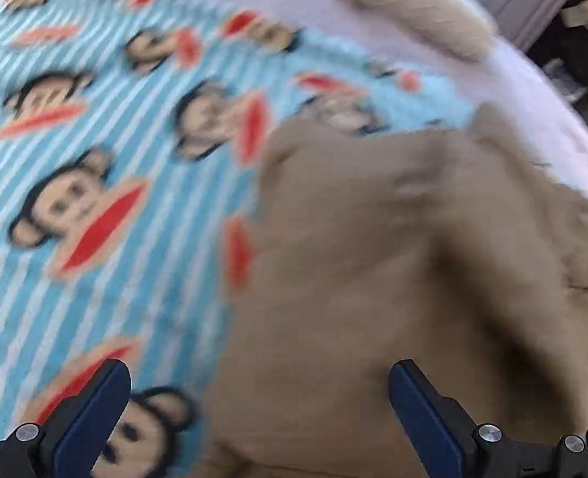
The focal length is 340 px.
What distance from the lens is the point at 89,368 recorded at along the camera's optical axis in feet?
0.41

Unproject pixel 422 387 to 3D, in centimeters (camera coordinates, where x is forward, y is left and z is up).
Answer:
(9.1, -4.0, -4.4)

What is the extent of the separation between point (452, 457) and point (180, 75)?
0.886 ft

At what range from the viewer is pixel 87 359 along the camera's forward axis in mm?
126

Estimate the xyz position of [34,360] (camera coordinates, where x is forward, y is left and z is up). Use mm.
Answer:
(112, 118, -54)

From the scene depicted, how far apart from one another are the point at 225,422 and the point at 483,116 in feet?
1.01

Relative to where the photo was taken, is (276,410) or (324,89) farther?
(324,89)

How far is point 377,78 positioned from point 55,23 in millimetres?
327

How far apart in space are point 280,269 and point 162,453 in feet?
0.33

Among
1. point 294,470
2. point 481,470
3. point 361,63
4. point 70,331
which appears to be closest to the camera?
point 481,470

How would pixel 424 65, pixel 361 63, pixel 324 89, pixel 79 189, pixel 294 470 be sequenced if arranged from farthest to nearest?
pixel 424 65 → pixel 361 63 → pixel 324 89 → pixel 79 189 → pixel 294 470

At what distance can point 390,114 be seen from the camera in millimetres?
281

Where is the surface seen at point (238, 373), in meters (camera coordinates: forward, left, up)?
(0.118, 0.020, -0.050)

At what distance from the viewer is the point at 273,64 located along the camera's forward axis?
0.863 ft

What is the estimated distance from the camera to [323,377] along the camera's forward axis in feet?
0.37

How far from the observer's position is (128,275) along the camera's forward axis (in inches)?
6.04

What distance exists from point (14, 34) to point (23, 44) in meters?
0.04

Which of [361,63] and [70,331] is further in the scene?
[361,63]

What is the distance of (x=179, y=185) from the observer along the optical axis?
18.7 cm

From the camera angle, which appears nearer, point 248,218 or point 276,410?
point 276,410

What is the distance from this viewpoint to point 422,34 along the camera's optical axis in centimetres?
45.2

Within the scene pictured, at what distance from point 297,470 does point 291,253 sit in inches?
3.41

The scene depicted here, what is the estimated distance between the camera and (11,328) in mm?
113
